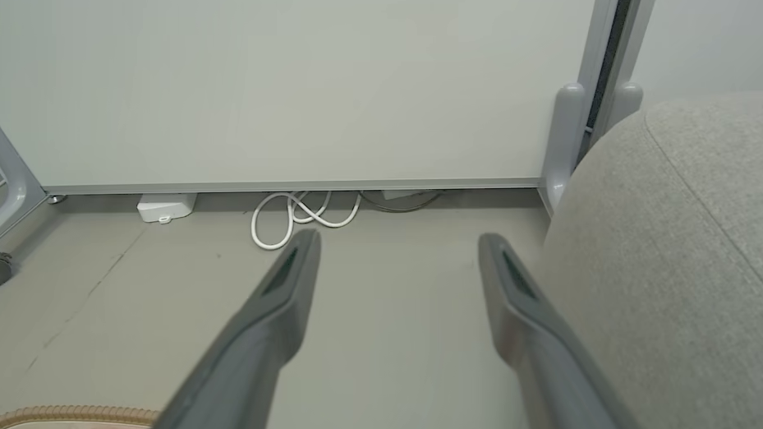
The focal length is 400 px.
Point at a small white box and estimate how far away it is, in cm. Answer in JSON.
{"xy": [166, 206], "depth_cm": 76.3}
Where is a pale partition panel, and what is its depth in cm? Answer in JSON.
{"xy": [250, 53], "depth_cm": 56.4}
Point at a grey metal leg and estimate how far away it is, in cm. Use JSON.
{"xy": [3, 172], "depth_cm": 69.9}
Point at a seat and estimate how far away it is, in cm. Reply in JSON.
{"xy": [743, 300], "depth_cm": 17.3}
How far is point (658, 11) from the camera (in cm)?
50.5
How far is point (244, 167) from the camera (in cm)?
69.3
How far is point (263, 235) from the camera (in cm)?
72.4
